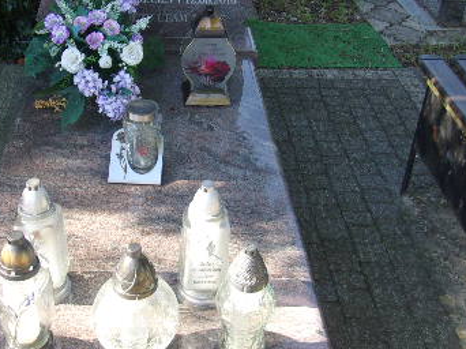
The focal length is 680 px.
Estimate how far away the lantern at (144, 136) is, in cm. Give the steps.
Endpoints: (141, 98), (143, 174)
True size ~ 21.2 cm
Apparent size = sqrt((143 - 141)**2 + (174 - 98)**2) = 76 px
Depth = focal length * true size / apparent size = 680 * 21.2 / 76 = 189.7 cm
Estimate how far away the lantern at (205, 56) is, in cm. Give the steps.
Endpoints: (208, 7), (208, 106)
True size ~ 32.7 cm
Apparent size = 106 - 7 = 99 px
Depth = focal length * true size / apparent size = 680 * 32.7 / 99 = 224.6 cm
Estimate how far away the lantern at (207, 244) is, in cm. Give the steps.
Endpoints: (209, 180), (200, 307)
True size ~ 26.9 cm
Apparent size = sqrt((209 - 200)**2 + (307 - 180)**2) = 127 px
Depth = focal length * true size / apparent size = 680 * 26.9 / 127 = 144.0 cm
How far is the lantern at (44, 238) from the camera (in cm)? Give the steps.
Endpoints: (21, 194), (70, 289)
True size ~ 22.7 cm
Apparent size = sqrt((70 - 21)**2 + (289 - 194)**2) = 107 px
Depth = focal length * true size / apparent size = 680 * 22.7 / 107 = 144.3 cm
